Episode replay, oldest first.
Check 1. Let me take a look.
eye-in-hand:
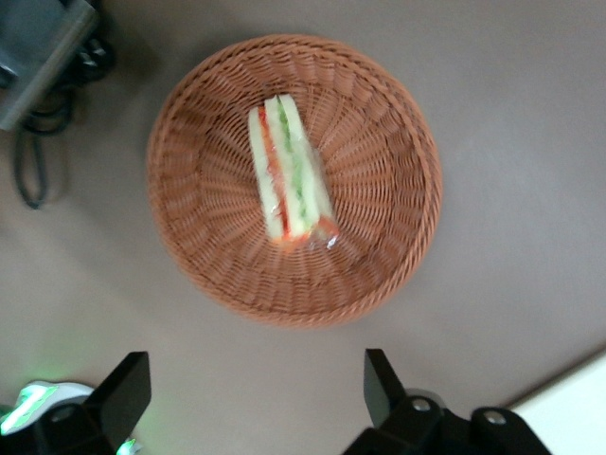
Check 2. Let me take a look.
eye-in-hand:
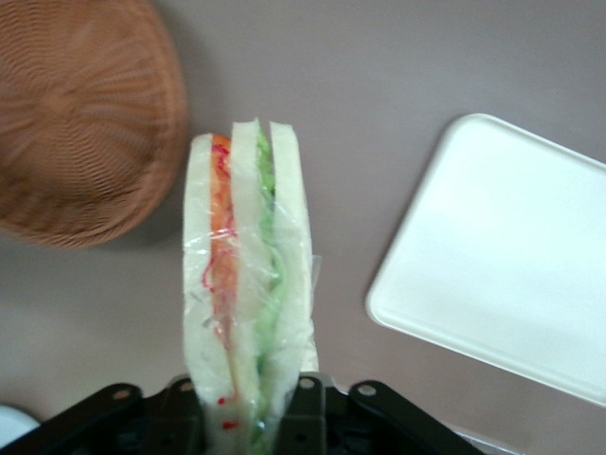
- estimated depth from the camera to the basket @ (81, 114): 388 mm
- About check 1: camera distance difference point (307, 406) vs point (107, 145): 92 mm
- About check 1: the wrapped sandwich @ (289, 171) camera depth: 312 mm
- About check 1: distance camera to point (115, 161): 428 mm
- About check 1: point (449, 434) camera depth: 99 mm
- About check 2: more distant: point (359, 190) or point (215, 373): point (359, 190)
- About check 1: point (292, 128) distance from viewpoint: 333 mm
